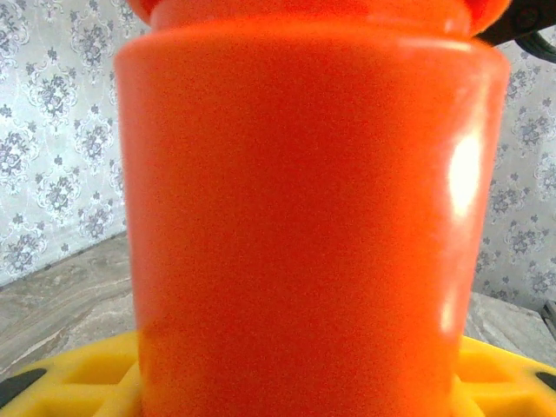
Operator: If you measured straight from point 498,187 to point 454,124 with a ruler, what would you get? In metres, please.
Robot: 0.689 metres
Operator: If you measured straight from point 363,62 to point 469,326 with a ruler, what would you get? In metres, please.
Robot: 0.585 metres
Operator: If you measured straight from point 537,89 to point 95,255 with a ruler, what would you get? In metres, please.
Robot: 0.757 metres
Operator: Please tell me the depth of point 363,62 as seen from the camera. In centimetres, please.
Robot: 3.8 centimetres
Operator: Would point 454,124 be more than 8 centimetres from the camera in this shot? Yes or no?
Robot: No
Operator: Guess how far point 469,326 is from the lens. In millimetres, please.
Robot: 516 millimetres
